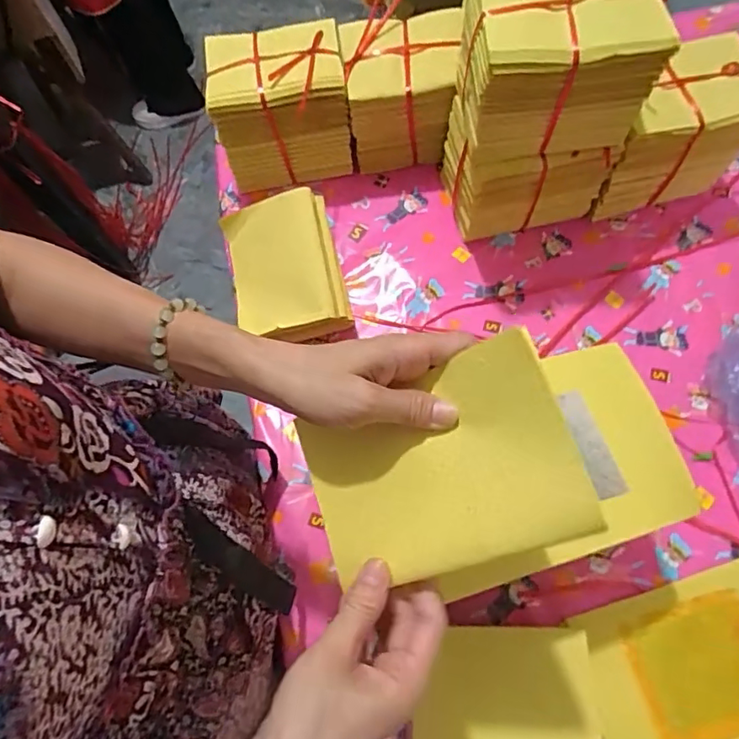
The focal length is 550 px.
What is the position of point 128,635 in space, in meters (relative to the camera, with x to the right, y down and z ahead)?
(-0.126, 0.139, 0.285)

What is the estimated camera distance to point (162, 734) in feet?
1.207

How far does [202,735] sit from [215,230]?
1355mm

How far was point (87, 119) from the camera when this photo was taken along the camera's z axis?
155.7cm

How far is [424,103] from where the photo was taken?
650mm

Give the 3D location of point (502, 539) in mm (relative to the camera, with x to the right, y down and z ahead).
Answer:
(74, 94, 301)

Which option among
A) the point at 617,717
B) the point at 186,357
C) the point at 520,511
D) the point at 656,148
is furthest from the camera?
the point at 656,148

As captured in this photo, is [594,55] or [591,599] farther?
[591,599]

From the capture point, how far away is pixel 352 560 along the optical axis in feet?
1.095

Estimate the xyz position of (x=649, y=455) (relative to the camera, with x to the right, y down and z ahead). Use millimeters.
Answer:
(238, 73, 463)

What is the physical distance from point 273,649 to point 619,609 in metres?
0.352

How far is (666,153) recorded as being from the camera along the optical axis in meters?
0.606

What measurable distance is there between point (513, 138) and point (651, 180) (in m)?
0.218

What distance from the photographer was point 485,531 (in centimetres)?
30.6

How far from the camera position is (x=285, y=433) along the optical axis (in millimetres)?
634

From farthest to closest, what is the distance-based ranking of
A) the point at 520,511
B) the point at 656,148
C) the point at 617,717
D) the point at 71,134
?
the point at 71,134
the point at 656,148
the point at 617,717
the point at 520,511

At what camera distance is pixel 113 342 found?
352 mm

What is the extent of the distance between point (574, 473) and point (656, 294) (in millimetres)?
485

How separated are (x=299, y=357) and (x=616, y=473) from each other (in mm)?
286

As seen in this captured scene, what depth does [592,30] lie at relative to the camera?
462 millimetres

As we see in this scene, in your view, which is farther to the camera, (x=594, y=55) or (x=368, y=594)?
(x=594, y=55)

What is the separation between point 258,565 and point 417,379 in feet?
0.727

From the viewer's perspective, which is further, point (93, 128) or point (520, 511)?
point (93, 128)
